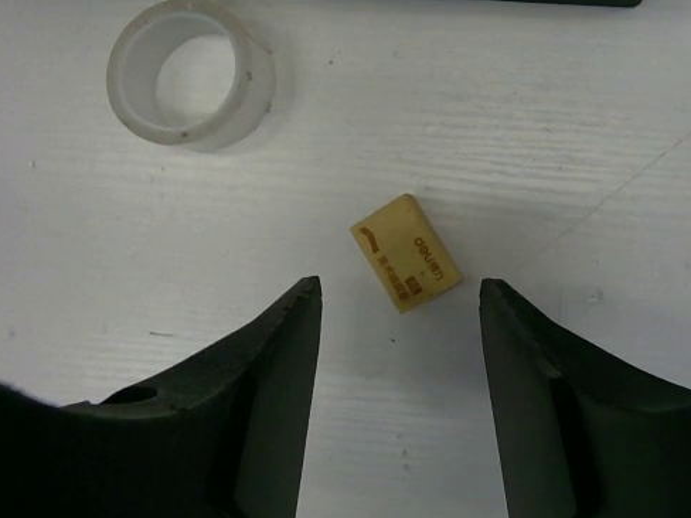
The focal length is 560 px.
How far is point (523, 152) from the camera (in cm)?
17.9
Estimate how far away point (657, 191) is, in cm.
17.3
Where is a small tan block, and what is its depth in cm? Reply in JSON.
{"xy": [397, 239], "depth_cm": 17.3}
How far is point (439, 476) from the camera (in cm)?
18.1
